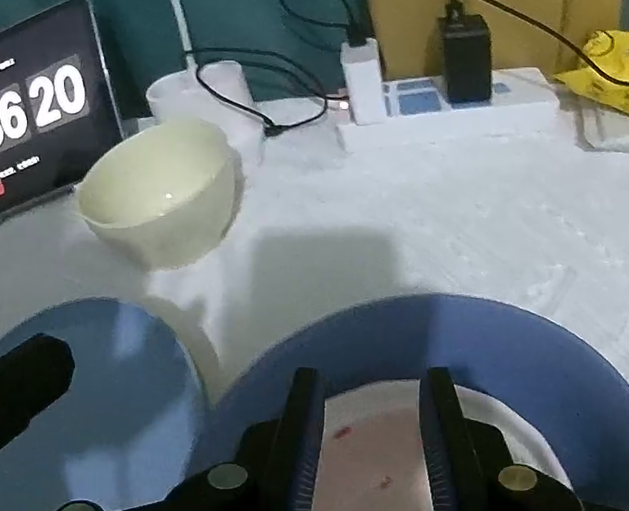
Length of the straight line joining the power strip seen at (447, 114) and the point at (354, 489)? About 29.4 centimetres
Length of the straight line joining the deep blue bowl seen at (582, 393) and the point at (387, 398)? About 7.8 centimetres
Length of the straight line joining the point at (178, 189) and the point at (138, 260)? About 8.3 centimetres
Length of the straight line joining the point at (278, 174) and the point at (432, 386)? About 32.2 centimetres
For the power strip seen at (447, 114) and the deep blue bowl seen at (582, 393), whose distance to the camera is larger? The power strip
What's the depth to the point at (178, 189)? About 40.4 centimetres
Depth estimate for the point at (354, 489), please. About 21.0 centimetres
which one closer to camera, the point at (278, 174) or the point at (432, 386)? The point at (432, 386)
